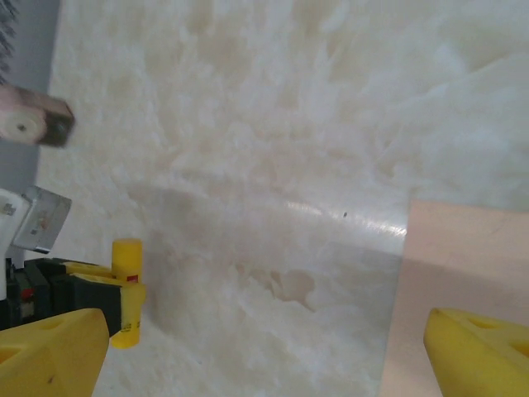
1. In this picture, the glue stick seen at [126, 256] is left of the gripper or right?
left
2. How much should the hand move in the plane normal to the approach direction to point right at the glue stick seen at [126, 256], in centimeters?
11.9 to the left, 9.2 down
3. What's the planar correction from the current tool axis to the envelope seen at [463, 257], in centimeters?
11.4 to the right, 3.7 down
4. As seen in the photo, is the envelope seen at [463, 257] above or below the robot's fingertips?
above
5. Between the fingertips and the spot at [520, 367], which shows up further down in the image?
the spot at [520, 367]
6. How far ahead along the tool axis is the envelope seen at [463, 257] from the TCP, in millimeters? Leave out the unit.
84
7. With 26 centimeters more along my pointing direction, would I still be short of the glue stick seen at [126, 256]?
no
